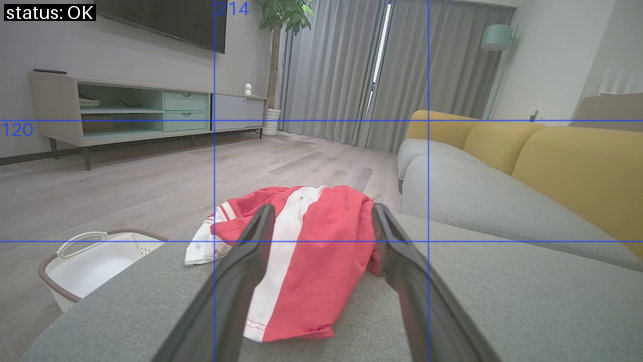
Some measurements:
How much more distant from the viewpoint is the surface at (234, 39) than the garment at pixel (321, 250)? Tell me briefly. By about 2.40 meters.
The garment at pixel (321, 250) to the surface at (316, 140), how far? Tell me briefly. It's about 3.54 meters.
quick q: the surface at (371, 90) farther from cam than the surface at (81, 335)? yes
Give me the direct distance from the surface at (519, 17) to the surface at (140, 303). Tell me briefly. About 4.04 meters apart.
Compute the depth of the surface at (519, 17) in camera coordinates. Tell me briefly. 2.67 meters from the camera.
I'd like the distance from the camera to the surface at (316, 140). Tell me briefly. It's roughly 3.68 meters from the lens.
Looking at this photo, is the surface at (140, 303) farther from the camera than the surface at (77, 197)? no
